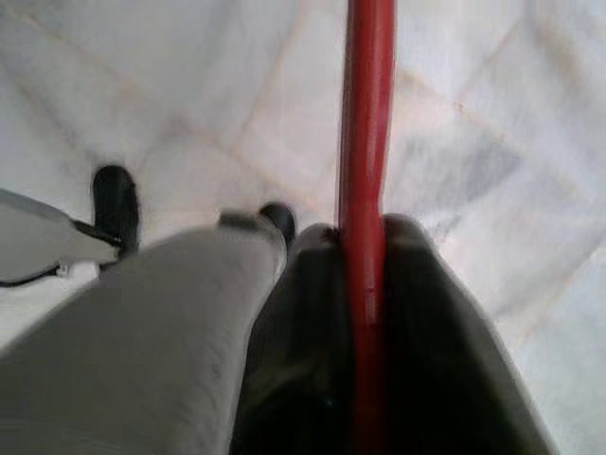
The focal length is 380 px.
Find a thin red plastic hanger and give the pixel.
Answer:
(368, 142)

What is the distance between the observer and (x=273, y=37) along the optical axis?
1.811ft

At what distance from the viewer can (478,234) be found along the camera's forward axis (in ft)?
1.965

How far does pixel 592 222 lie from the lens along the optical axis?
58.8 cm

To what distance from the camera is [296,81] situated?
1.843 ft

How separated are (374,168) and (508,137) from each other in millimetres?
589

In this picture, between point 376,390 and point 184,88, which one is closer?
point 376,390

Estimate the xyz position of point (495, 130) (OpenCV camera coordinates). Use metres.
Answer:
(0.284, -0.140, 0.567)

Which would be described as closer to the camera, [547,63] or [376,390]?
[376,390]

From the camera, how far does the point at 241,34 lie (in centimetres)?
55.3

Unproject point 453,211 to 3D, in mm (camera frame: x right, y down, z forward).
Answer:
(231, -19, 593)

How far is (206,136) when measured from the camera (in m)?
0.585

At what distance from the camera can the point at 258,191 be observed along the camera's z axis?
1.959 ft

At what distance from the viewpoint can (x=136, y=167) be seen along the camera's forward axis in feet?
1.975

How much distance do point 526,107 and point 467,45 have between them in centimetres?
12.8

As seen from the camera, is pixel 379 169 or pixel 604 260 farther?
pixel 604 260

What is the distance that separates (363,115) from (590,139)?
653 mm

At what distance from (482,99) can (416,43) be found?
0.127 metres
